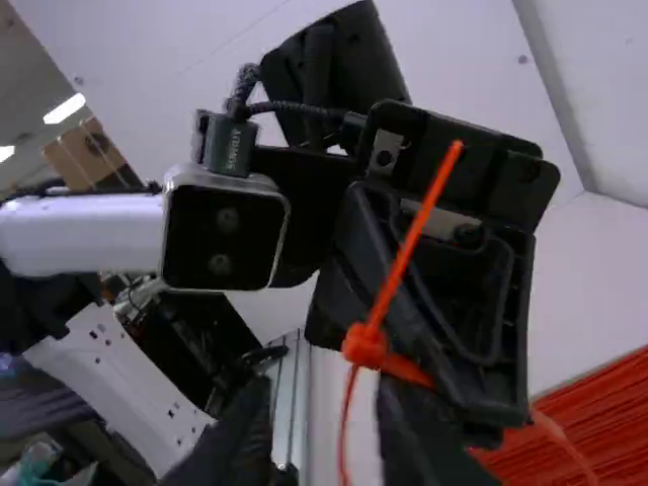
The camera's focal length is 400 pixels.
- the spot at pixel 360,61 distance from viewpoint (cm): 19
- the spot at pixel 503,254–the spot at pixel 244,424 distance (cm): 9
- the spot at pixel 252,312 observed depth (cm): 89
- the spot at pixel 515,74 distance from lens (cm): 75
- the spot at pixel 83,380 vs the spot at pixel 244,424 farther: spot at pixel 83,380
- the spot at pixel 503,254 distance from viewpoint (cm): 12
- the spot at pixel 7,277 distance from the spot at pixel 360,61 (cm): 30
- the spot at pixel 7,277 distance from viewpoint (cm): 29
